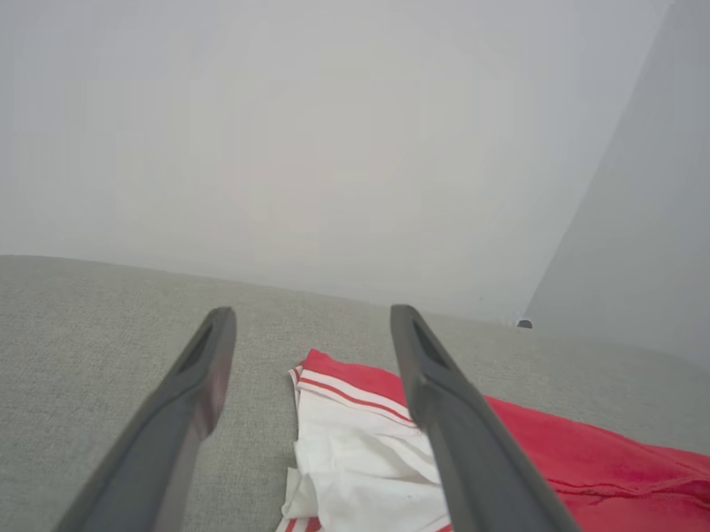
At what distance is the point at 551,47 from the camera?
59.1 centimetres

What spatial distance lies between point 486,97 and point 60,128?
638mm

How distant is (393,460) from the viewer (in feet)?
0.852

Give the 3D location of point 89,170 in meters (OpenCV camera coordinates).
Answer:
(-0.403, -0.146, 0.547)

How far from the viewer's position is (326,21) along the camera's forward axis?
0.516 metres

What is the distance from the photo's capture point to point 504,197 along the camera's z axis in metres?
0.691

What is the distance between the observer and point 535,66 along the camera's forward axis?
599mm

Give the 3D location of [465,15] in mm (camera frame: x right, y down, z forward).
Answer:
(156, -355, 547)

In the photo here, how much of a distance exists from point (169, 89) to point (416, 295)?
536 millimetres

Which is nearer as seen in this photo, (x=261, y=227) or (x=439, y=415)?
(x=439, y=415)

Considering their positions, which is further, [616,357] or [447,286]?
[447,286]

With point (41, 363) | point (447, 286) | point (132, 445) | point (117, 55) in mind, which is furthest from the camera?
point (447, 286)

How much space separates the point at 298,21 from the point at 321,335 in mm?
423

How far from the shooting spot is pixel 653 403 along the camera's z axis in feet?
1.457

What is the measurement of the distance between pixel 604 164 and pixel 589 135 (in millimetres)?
69

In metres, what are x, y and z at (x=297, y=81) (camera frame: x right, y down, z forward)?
(-0.083, -0.265, 0.543)

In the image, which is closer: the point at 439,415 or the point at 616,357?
the point at 439,415

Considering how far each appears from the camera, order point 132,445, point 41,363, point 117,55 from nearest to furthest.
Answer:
1. point 132,445
2. point 41,363
3. point 117,55

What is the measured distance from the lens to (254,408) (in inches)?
11.23

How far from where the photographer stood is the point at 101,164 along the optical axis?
0.546 meters

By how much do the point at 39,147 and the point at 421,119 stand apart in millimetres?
578

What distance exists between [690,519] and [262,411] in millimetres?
320

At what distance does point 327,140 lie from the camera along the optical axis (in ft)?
1.936
